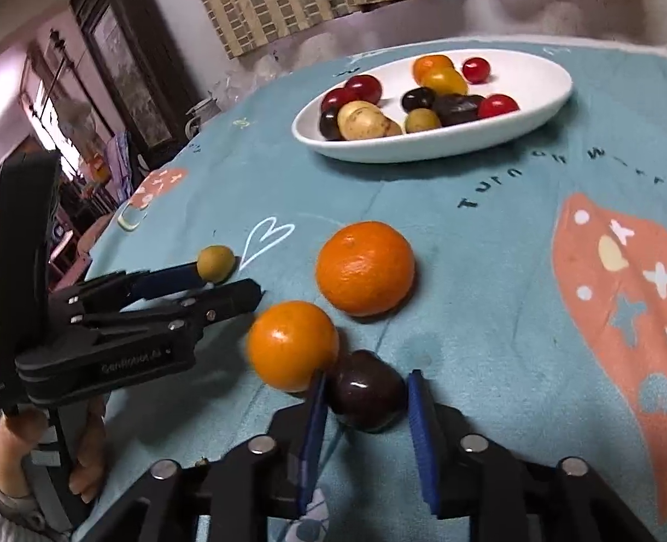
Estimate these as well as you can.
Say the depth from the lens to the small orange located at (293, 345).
Around 12.1 cm.
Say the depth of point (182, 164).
Around 48.1 cm.
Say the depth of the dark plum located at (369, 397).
Around 10.4 cm.
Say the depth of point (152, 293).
Around 20.7 cm.
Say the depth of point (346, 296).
Around 13.6 cm.
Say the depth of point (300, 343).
Around 12.1 cm.
